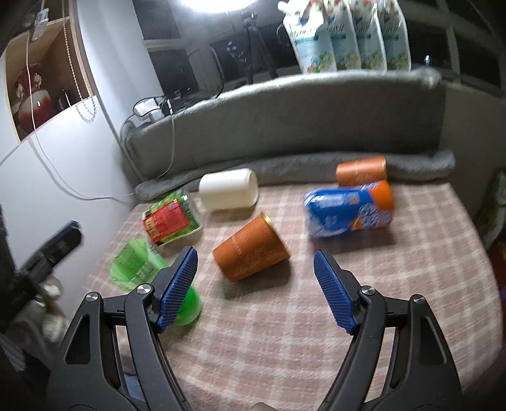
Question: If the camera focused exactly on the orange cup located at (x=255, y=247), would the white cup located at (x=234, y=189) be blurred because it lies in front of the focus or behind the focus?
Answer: Behind the focus.

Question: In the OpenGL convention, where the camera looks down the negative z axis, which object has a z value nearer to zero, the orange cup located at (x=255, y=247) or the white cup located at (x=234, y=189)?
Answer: The orange cup.

